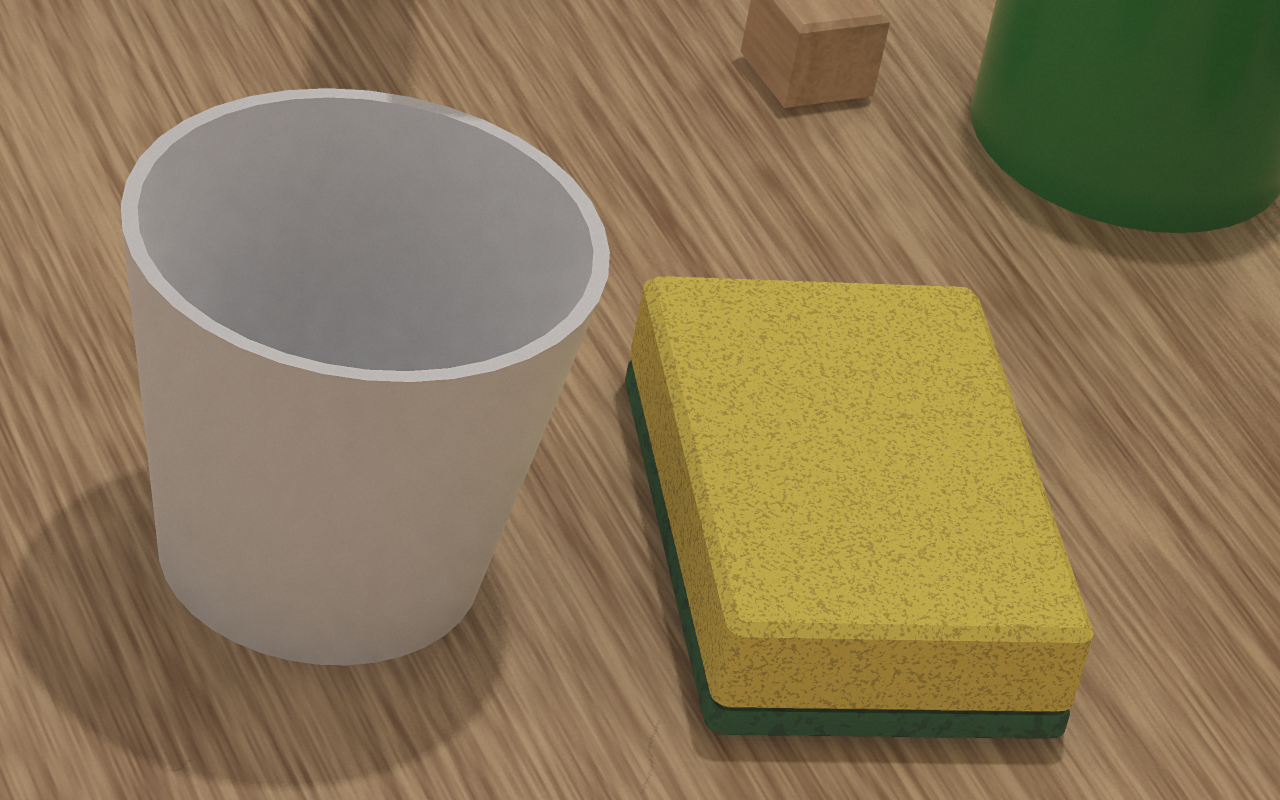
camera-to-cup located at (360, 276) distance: 31.8 inches
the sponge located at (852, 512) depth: 31.5 inches
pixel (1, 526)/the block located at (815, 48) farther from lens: the block located at (815, 48)
